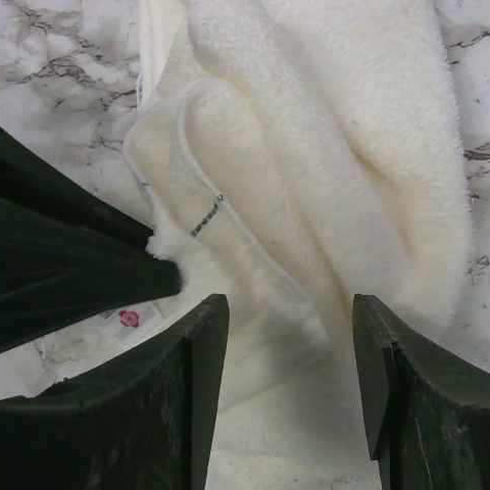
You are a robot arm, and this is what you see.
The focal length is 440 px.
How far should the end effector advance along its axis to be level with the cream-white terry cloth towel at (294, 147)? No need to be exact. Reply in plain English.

Around 45 millimetres forward.

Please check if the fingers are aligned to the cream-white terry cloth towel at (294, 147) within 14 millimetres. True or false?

False.

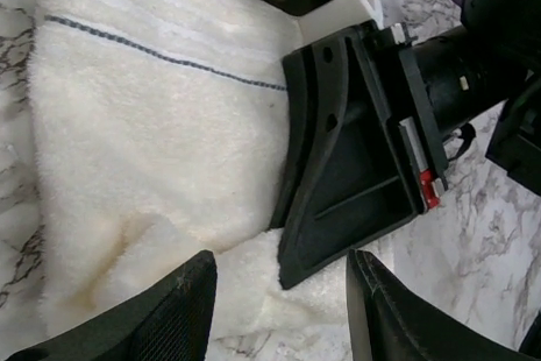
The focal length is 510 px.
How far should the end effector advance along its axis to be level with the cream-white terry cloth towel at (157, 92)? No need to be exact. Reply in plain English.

Around 98 millimetres forward.

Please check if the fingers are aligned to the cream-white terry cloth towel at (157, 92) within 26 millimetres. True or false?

False.

